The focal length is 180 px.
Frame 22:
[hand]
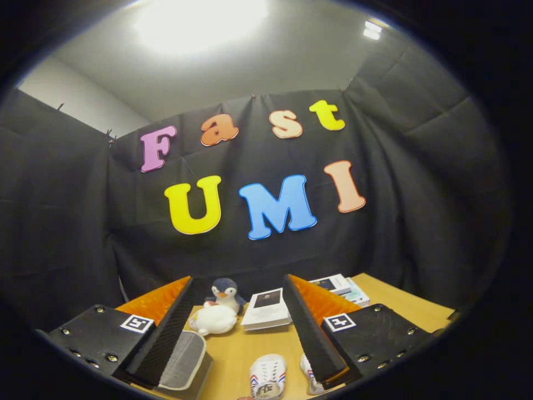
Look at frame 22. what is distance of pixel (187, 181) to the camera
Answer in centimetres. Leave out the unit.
91.2
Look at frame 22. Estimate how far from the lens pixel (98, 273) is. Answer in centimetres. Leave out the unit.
59.5
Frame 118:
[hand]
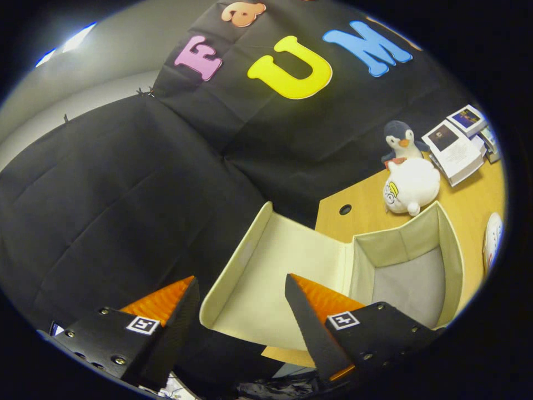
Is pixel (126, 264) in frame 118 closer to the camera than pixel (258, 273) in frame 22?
yep
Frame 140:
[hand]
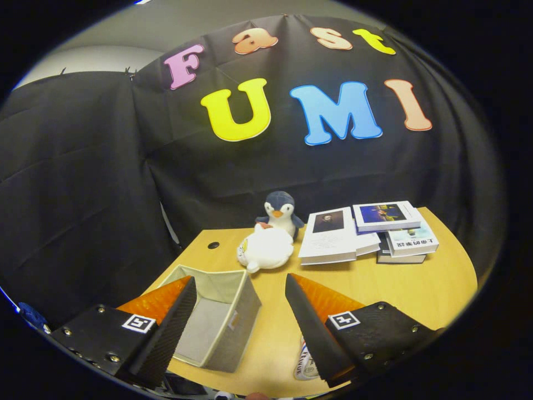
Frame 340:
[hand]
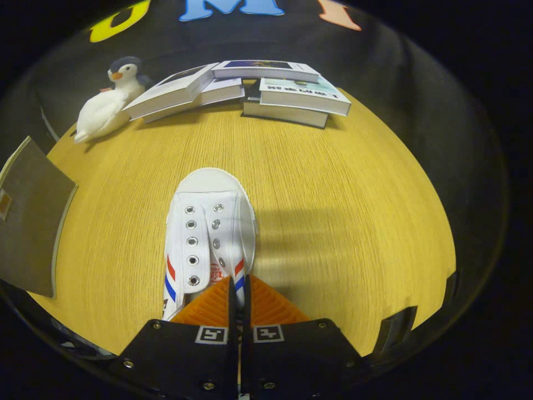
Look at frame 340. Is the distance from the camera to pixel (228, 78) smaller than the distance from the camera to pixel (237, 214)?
nope
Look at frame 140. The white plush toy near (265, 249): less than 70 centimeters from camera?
yep
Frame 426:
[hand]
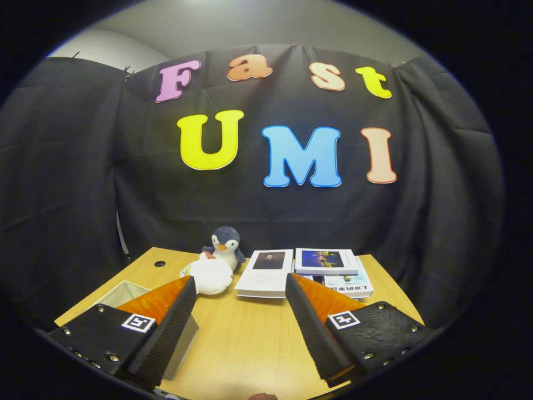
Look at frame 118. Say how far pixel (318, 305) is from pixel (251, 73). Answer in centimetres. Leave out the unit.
86.6
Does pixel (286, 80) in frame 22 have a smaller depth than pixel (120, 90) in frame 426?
nope
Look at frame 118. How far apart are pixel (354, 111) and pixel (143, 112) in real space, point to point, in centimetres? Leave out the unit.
100.5
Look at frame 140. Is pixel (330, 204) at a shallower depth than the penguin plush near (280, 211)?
nope
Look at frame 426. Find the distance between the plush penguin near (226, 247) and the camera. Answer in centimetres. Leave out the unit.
61.1
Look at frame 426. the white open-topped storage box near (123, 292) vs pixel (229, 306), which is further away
pixel (229, 306)
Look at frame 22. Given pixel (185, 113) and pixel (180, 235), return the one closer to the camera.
pixel (180, 235)
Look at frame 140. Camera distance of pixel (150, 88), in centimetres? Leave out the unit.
69.8
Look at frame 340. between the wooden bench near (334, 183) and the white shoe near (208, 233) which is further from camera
wooden bench
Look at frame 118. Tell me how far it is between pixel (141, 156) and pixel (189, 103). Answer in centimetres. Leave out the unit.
42.8
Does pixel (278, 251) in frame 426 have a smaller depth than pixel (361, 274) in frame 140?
nope
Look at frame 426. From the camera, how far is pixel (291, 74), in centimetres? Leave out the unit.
68.2
